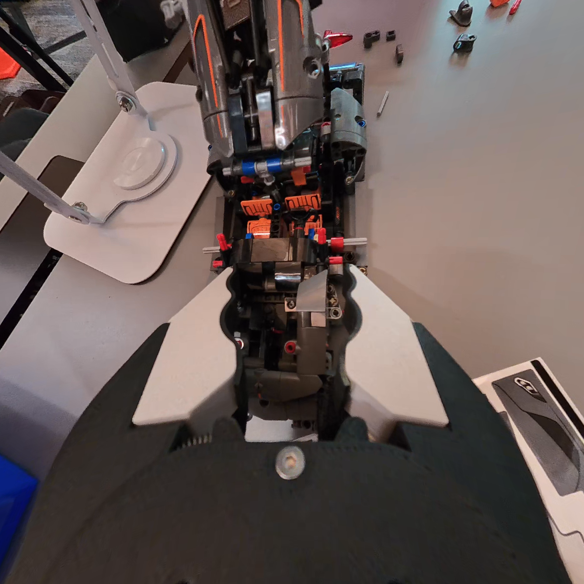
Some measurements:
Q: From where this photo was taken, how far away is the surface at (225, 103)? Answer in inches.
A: 5.1 in from the camera.
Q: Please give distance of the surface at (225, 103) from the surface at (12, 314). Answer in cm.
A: Roughly 30.0 cm.
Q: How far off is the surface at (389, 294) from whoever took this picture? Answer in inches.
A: Roughly 6.7 in from the viewpoint.
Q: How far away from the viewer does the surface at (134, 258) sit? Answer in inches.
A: Looks like 8.9 in.
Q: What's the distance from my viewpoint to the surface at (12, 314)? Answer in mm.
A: Roughly 248 mm from the viewpoint.
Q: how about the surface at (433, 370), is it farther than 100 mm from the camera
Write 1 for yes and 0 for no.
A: 0
